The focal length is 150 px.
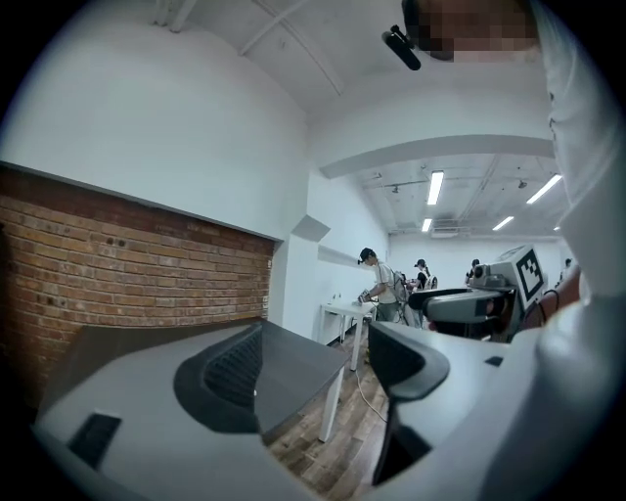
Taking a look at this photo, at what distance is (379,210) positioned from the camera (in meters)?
4.021

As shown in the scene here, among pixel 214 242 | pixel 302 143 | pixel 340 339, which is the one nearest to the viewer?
pixel 214 242

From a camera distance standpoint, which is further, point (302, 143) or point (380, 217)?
point (380, 217)

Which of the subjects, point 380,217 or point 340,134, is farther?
point 380,217

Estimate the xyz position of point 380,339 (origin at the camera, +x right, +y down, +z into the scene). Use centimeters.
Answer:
(5.0, 6.5, 9.4)

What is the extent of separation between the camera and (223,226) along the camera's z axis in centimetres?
92.7

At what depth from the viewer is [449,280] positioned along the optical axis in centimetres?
405.7

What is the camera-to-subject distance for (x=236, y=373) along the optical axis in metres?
0.073

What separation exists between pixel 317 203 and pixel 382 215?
3773 millimetres

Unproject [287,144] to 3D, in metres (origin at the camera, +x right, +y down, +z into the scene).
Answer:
(-0.252, -1.022, 1.227)

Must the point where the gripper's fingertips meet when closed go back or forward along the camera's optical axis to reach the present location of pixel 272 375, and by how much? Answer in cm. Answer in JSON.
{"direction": "forward", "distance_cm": 35.8}

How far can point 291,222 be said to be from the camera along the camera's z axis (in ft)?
3.915

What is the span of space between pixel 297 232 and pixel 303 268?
332mm

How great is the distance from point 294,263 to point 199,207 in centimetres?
81.2

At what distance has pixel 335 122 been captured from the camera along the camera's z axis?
48.85 inches

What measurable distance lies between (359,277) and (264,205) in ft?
8.658

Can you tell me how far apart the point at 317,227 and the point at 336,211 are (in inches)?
32.08

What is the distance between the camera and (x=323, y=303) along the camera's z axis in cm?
192.3

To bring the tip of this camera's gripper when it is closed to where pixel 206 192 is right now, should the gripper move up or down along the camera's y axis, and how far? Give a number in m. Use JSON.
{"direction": "up", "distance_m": 0.392}

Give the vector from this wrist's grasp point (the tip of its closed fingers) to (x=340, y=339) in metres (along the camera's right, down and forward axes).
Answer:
(0.462, 1.461, 2.167)

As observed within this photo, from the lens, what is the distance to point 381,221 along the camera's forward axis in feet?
15.001

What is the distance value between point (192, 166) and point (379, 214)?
454.8cm

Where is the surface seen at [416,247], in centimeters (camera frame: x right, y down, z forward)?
(386.9, -12.9, 489.9)

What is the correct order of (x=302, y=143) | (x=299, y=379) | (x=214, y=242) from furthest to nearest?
(x=302, y=143) > (x=214, y=242) > (x=299, y=379)

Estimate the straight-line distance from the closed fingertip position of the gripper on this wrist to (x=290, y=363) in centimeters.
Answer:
66.0

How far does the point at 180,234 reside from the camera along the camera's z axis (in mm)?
701
